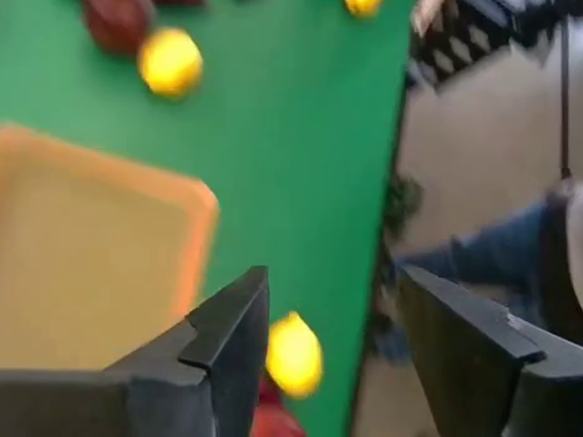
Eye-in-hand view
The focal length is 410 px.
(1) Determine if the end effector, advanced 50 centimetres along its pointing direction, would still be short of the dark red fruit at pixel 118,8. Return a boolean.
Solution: false
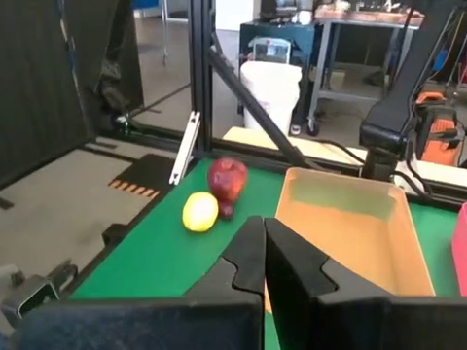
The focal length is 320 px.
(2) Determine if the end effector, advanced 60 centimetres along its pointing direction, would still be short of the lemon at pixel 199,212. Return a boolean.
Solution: false
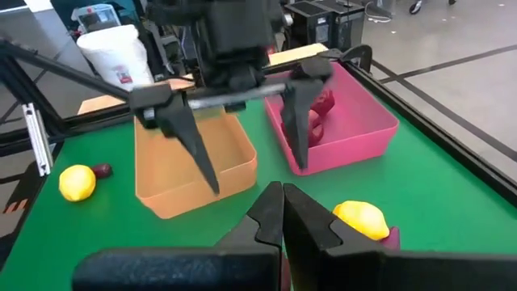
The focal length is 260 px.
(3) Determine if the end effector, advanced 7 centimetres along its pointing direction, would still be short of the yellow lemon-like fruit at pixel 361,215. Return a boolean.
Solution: true
